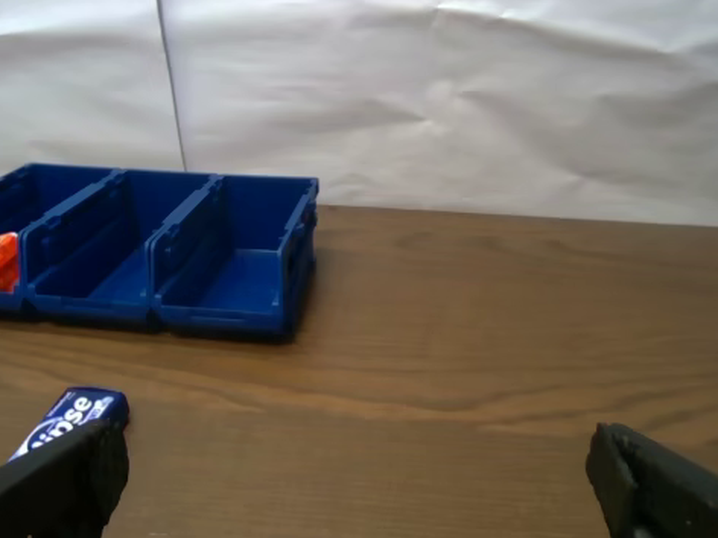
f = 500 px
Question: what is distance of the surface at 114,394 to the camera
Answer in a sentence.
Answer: In camera coordinates, the surface at 114,394 has a depth of 302 mm.

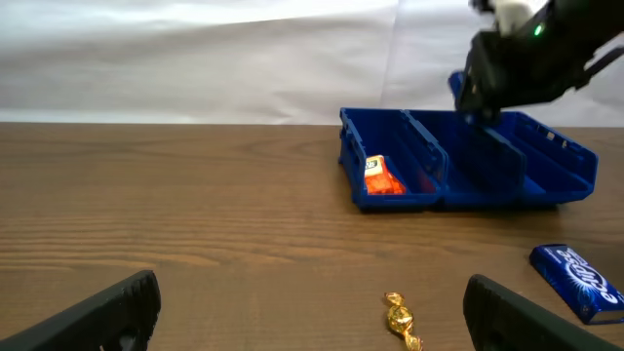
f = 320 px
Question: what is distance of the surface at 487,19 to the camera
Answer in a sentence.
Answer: In camera coordinates, the surface at 487,19 has a depth of 521 mm.

